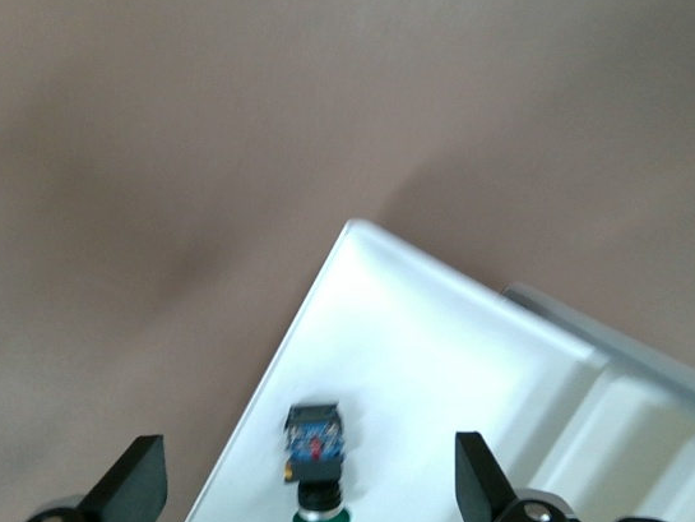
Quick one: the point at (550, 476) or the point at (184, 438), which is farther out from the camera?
The point at (184, 438).

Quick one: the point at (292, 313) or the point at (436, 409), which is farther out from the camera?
The point at (292, 313).

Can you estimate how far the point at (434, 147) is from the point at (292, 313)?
About 17.2 centimeters.

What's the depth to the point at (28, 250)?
About 38.1 centimeters.

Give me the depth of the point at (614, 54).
About 37.5 centimeters.

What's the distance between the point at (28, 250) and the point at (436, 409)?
About 33.3 centimeters.

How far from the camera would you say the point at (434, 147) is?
About 38.2 centimeters.

